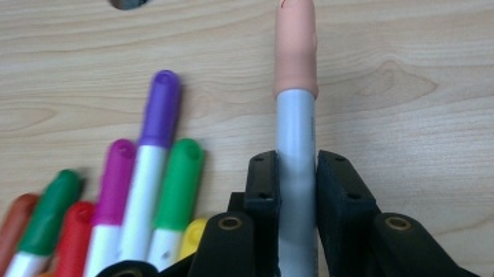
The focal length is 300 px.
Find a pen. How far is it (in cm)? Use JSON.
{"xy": [161, 113], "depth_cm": 16.1}
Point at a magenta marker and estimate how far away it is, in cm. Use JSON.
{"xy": [117, 176], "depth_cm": 15.4}
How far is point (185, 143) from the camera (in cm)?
15.1
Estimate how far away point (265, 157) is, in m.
0.103
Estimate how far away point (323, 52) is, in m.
0.165
